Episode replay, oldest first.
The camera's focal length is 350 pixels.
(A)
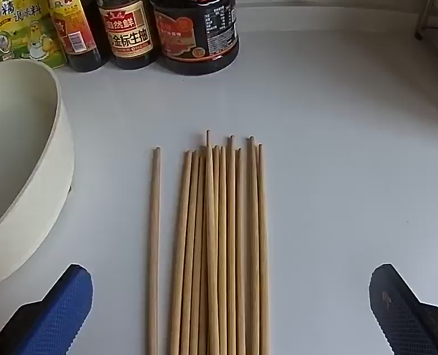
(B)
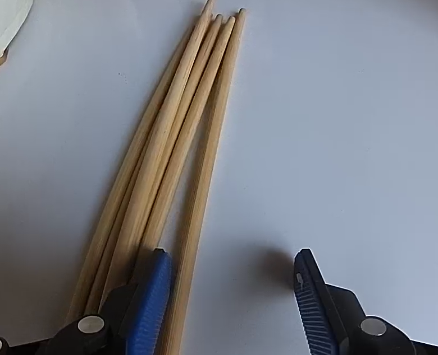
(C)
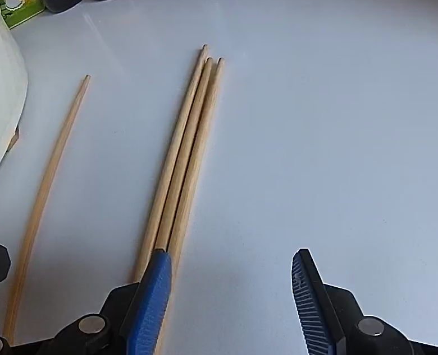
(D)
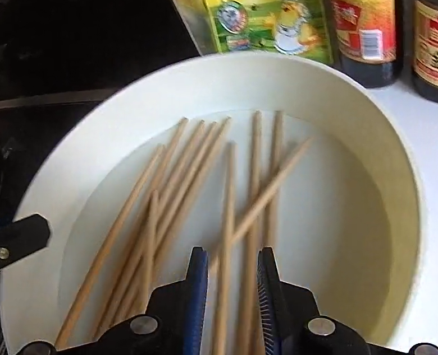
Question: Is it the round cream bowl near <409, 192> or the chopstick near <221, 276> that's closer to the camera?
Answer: Should be the round cream bowl.

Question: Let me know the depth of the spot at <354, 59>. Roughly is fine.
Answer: It's about 28 centimetres away.

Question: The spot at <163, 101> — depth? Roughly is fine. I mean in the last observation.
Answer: About 31 centimetres.

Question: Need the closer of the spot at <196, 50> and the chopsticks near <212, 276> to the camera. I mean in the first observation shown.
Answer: Going with the chopsticks near <212, 276>.

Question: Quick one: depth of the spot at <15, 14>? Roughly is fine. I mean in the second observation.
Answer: Estimated at 20 centimetres.

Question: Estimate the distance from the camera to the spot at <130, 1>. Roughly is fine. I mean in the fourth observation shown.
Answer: It's about 31 centimetres away.

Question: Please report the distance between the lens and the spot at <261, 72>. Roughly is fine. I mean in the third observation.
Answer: About 23 centimetres.

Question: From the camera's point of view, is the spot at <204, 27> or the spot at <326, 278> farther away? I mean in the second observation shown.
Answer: I'd go with the spot at <204, 27>.

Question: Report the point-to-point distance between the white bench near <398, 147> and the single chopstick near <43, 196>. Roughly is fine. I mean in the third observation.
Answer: Roughly 23 centimetres.

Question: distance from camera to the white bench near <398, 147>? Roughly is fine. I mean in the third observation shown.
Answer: That's 17 centimetres.

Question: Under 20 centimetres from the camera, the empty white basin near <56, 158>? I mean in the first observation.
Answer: no

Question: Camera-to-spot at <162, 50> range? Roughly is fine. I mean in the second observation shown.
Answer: I'd say 19 centimetres.

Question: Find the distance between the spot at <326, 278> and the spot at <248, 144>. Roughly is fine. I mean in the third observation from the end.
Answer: That's roughly 7 centimetres.

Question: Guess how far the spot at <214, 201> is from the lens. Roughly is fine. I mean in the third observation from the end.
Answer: 14 centimetres or so.

